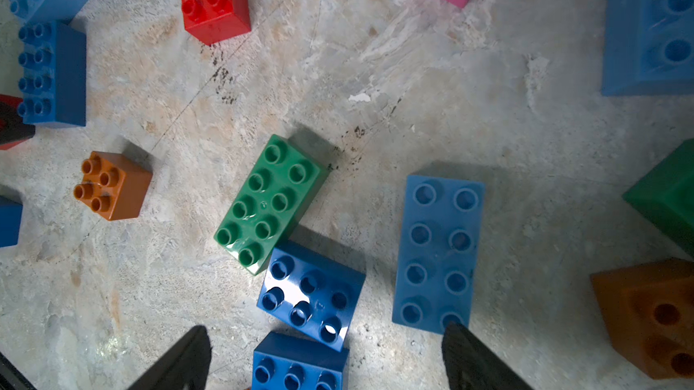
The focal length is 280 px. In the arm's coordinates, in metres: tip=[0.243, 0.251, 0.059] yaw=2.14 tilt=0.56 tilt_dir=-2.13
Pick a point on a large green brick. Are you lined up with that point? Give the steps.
Large green brick: at (284, 180)
Where the gripper would land: (339, 302)
Offset right in the image ≈ -0.028 m
Offset up in the image ≈ 0.053 m
Image right, in the arm's axes = (cos(yaw), sin(yaw)) = (cos(2.14), sin(2.14)) = (-0.539, 0.842)
Image up, in the arm's axes = (-sin(yaw), cos(yaw)) = (-0.842, -0.539)
Move = offset right · image right + offset up · image up = -0.028 · (-0.539, 0.842) + 0.053 · (-0.842, -0.539) = (-0.030, -0.052) m
Target = tip + move = (0.243, 0.251) + (-0.030, -0.052) = (0.213, 0.199) m
Length of the move = √((-0.030)² + (-0.052)²) = 0.060 m
Lined up (within 0.02 m)? 0.060 ≥ 0.02, so no
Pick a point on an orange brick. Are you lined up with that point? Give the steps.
Orange brick: at (113, 187)
Where the gripper would land: (339, 302)
Offset right in the image ≈ -0.143 m
Offset up in the image ≈ 0.050 m
Image right, in the arm's axes = (cos(yaw), sin(yaw)) = (cos(2.14), sin(2.14)) = (-0.539, 0.842)
Image up, in the arm's axes = (-sin(yaw), cos(yaw)) = (-0.842, -0.539)
Move = offset right · image right + offset up · image up = -0.143 · (-0.539, 0.842) + 0.050 · (-0.842, -0.539) = (0.035, -0.147) m
Target = tip + move = (0.243, 0.251) + (0.035, -0.147) = (0.278, 0.104) m
Length of the move = √(0.035² + (-0.147)²) = 0.151 m
Lined up (within 0.02 m)? 0.151 ≥ 0.02, so no
